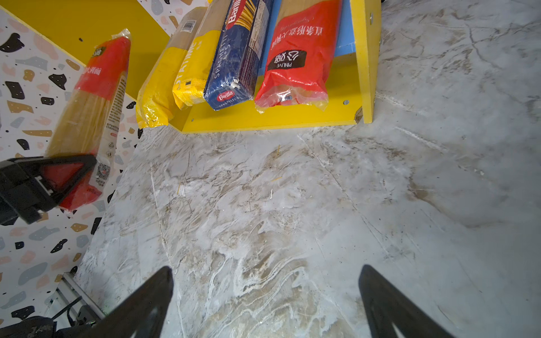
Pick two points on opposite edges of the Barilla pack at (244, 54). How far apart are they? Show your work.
Physical size ≈ 6.0 cm
Endpoints: (216, 49), (260, 58)
Size in the image = √((260 − 216)² + (58 − 49)²) = 45 px
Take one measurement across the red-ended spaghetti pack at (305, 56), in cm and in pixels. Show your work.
Physical size ≈ 6.8 cm
Endpoints: (269, 51), (332, 60)
Size in the image = √((332 − 269)² + (60 − 51)²) = 64 px
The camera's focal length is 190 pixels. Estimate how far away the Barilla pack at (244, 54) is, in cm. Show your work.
Distance from the camera = focal length × physical size / size in the image = 190 × 6.0 / 45 = 25.3 cm
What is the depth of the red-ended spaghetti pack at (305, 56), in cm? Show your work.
Distance from the camera = focal length × physical size / size in the image = 190 × 6.8 / 64 = 20.2 cm
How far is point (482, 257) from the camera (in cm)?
19.5
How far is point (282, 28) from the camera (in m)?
0.216
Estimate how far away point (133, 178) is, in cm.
62.7
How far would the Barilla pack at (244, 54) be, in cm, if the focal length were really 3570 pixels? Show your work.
Distance from the camera = focal length × physical size / size in the image = 3570 × 6.0 / 45 = 476.0 cm
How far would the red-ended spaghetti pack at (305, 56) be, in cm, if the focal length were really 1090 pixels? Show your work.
Distance from the camera = focal length × physical size / size in the image = 1090 × 6.8 / 64 = 115.8 cm
